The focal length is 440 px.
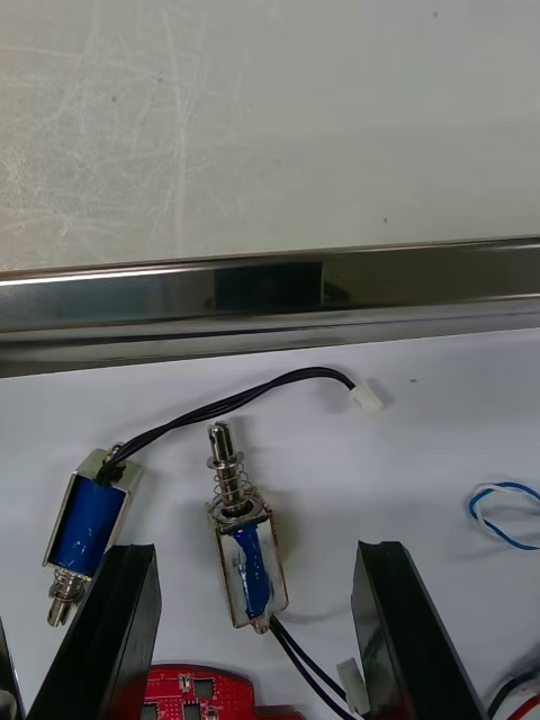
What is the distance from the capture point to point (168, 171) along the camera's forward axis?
0.110 m

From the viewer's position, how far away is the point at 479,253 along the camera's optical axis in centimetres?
8.6

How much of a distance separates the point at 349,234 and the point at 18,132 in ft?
0.283

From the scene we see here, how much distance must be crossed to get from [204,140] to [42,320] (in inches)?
2.31

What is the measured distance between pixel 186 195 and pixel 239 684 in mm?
144

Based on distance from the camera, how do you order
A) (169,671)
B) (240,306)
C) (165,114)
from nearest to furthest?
1. (240,306)
2. (165,114)
3. (169,671)

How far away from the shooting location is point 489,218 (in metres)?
0.112

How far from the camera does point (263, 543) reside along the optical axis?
0.113 m

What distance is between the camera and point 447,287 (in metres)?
0.087

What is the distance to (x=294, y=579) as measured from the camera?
5.11 inches

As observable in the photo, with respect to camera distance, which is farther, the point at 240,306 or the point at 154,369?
the point at 154,369

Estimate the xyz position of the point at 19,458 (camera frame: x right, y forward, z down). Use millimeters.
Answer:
(-67, 122, 31)

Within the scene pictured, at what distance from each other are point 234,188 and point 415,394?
7.2 centimetres

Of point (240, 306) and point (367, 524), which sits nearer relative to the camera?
point (240, 306)

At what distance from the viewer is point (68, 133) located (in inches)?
4.27

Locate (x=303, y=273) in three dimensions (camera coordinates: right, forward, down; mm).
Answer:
(8, 85, -14)

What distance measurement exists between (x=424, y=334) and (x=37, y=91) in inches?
4.49

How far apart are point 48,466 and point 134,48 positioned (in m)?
0.110

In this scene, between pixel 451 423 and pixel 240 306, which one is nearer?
pixel 240 306

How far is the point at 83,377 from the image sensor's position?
11.8cm

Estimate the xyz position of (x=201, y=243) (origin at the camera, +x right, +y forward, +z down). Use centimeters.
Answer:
(-1.5, 11.3, -2.7)

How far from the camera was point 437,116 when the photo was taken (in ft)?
0.353

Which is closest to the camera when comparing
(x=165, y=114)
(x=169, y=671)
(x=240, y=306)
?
(x=240, y=306)
